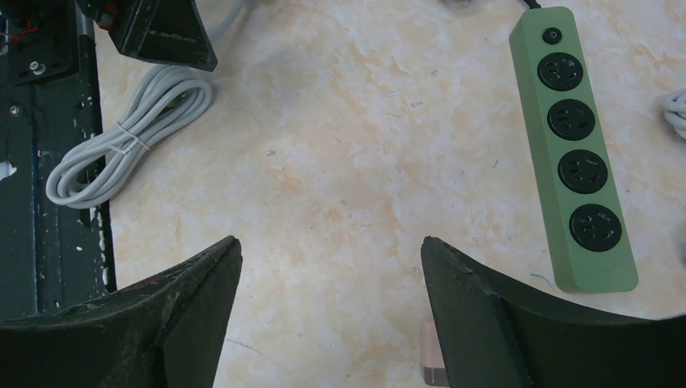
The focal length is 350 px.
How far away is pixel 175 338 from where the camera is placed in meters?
0.09

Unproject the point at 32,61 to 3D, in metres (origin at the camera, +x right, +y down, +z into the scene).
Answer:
(-0.332, -0.144, 0.370)

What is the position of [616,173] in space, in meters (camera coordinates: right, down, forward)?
(0.238, -0.020, 0.300)

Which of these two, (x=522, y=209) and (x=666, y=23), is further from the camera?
(x=666, y=23)

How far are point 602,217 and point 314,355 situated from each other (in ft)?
0.82

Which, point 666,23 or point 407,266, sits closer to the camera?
point 407,266

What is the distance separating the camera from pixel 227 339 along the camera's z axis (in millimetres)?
296

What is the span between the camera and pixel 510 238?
295 mm

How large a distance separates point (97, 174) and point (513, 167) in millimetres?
396

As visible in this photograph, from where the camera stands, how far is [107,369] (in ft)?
0.21

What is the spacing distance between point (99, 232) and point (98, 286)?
0.05m

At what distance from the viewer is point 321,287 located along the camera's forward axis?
29.9 centimetres

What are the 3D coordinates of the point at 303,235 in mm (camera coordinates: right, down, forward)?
(-35, 35, 311)

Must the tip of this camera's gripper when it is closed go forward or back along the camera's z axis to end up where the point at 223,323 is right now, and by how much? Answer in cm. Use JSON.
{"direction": "back", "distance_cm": 2.3}

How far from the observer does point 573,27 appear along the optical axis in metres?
0.30

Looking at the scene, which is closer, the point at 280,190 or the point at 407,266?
the point at 407,266

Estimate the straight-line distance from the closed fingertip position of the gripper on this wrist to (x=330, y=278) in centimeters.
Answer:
16.0

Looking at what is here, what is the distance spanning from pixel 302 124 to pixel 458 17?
0.628 ft

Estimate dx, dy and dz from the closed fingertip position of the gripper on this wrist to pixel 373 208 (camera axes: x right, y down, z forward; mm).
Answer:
(31, -9, 162)

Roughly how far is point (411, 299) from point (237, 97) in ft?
0.83

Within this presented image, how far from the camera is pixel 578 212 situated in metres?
0.27

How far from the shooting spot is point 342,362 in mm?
284

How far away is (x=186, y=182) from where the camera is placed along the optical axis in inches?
13.13

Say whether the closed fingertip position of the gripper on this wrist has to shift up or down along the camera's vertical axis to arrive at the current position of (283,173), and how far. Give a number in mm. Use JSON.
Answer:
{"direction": "up", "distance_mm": 42}

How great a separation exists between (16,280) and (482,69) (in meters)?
0.48
